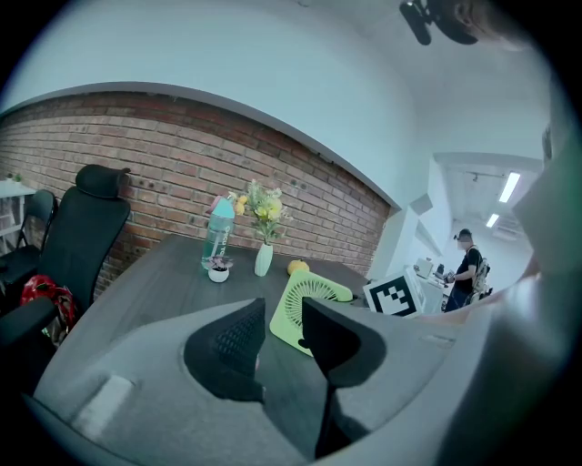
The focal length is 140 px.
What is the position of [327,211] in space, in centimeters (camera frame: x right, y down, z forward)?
(27.1, -14.2, 94.3)

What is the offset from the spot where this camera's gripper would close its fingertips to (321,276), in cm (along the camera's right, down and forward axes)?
(16.5, 18.8, 60.1)

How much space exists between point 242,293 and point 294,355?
225 millimetres

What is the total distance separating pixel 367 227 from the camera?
117.3cm

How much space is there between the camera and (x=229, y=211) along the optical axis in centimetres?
42.1

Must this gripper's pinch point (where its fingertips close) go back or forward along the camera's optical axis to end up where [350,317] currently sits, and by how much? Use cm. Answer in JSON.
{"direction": "back", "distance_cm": 3.8}

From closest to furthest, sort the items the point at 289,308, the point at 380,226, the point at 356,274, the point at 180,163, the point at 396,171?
1. the point at 289,308
2. the point at 180,163
3. the point at 356,274
4. the point at 396,171
5. the point at 380,226

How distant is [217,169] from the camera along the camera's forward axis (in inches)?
24.07

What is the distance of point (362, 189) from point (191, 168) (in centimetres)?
119.0

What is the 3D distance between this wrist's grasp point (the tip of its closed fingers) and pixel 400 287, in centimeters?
14.3

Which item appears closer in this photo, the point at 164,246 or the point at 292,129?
the point at 164,246

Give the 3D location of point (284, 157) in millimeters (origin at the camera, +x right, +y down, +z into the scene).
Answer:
(-30, -429, 730)

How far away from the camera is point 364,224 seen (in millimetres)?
1143

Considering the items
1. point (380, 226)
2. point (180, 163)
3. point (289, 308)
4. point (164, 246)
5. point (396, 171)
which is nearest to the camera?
point (289, 308)

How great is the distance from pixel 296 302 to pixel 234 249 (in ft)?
1.661

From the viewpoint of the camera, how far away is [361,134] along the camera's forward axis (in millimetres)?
749

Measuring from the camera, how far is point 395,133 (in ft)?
2.964

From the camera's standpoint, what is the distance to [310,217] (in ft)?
2.946

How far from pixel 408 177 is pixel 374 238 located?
2.497 feet

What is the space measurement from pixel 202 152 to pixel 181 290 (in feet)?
2.066

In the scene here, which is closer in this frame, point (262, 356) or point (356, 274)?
point (262, 356)

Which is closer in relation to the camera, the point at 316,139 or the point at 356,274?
the point at 316,139

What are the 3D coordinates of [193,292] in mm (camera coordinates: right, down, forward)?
(-253, 161, 301)

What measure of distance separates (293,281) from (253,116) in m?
0.742

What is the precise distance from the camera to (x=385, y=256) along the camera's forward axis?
124.0 cm

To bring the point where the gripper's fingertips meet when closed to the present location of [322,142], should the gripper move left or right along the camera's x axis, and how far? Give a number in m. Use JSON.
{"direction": "right", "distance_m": 0.169}

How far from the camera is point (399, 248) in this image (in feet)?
3.915
